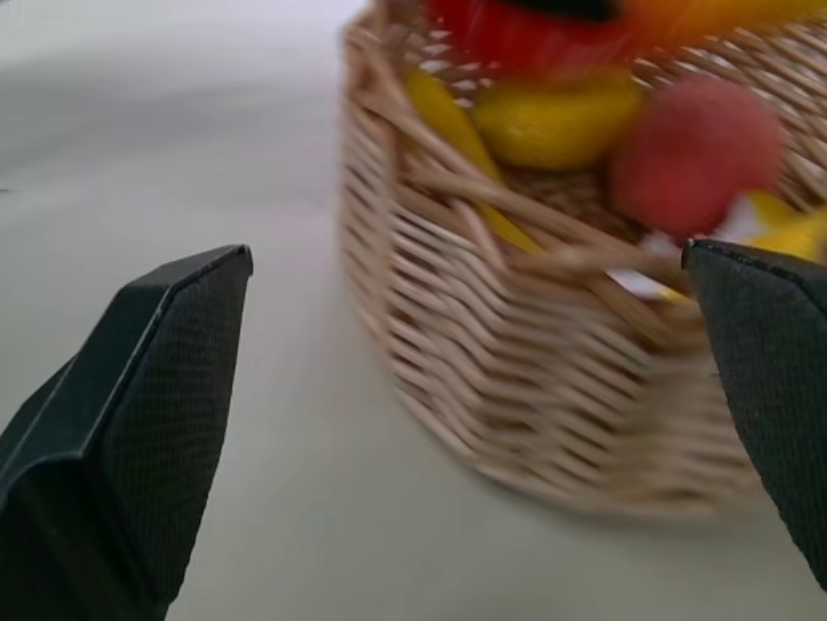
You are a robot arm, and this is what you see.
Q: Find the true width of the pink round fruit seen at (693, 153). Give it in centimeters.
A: 4.8 cm
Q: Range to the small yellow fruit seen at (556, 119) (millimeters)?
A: 249 mm
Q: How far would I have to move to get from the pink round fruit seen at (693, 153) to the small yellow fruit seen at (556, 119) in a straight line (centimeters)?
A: 5.2 cm
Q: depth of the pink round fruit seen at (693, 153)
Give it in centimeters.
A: 23.0 cm
